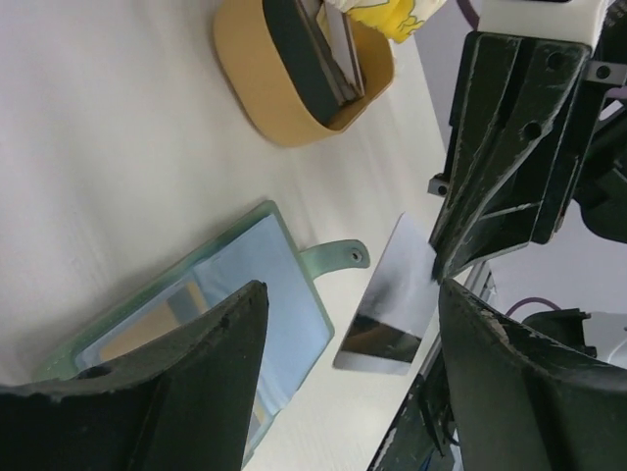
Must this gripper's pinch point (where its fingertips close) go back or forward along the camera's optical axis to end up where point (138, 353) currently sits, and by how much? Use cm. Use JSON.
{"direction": "back", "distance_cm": 5.9}

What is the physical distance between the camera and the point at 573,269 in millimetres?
656

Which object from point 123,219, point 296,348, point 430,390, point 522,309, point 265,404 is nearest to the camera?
point 123,219

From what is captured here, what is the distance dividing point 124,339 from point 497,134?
0.18 metres

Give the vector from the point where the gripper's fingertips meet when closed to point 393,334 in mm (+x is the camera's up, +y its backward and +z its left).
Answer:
(-20, -17, -18)

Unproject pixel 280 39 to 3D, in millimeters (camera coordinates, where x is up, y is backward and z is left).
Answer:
(124, -271, 20)

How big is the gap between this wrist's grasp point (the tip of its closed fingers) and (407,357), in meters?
0.05

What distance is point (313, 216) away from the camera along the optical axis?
1.020 ft

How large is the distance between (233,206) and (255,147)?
46 mm

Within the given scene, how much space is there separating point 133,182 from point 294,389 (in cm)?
14.3

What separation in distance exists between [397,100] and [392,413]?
0.34 metres

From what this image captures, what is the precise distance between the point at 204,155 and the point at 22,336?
12.0 cm

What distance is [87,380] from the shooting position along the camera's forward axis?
0.234ft

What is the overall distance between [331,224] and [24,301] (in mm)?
209

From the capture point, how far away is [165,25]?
0.758ft

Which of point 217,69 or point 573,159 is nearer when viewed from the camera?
point 573,159

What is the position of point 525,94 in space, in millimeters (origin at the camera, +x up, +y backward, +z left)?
(65, -186, -98)

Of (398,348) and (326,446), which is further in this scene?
(326,446)

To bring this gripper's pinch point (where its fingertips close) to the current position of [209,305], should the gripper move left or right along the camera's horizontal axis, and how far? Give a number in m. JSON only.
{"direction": "left", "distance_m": 0.064}

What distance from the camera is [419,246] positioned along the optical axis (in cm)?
16.4

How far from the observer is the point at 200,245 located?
22.2 cm

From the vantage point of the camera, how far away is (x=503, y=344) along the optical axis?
84 millimetres

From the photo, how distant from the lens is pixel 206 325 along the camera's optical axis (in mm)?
104

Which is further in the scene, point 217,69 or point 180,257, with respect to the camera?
point 217,69

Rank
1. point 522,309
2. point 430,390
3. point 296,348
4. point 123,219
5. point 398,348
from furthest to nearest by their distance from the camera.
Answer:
1. point 522,309
2. point 430,390
3. point 296,348
4. point 123,219
5. point 398,348

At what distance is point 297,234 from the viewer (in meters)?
0.29

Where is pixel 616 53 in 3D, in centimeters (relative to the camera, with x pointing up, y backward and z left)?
(10.6, -22.8, -17.7)
